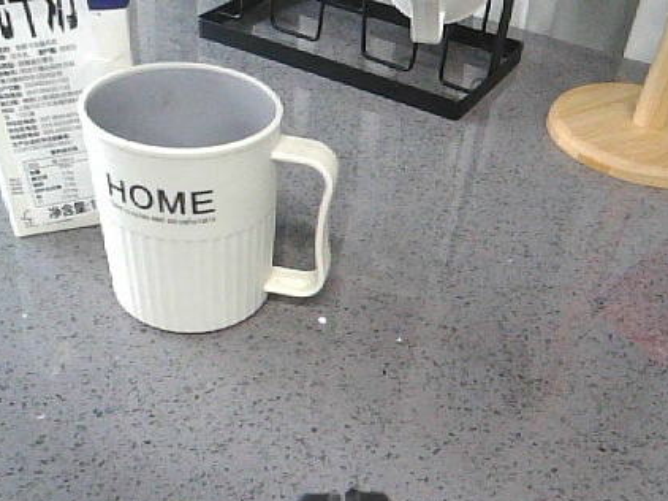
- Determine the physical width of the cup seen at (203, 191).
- 102 mm
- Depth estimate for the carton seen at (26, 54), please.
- 350 mm
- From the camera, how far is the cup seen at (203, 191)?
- 309 mm
